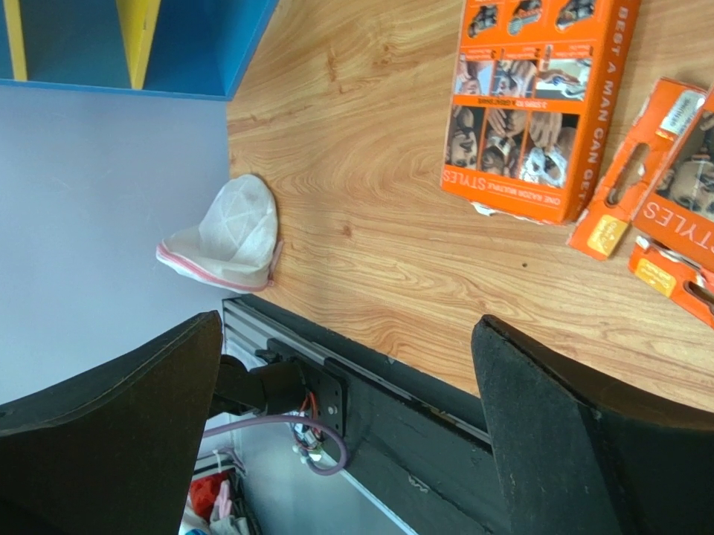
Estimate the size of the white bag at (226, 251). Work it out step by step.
Real size ~ 13.5 cm
Edge pixels: (196, 279), (275, 208)
Apparent size = sqrt((275 - 196)**2 + (279 - 208)**2) = 106 px
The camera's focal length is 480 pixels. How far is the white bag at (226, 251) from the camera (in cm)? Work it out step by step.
Distance = focal length * real size / apparent size = 480 * 13.5 / 106 = 61.1 cm
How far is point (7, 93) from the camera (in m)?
0.652
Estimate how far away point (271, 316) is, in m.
0.711
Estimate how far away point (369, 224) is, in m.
0.466
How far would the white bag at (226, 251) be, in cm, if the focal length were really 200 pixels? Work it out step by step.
Distance = focal length * real size / apparent size = 200 * 13.5 / 106 = 25.5 cm
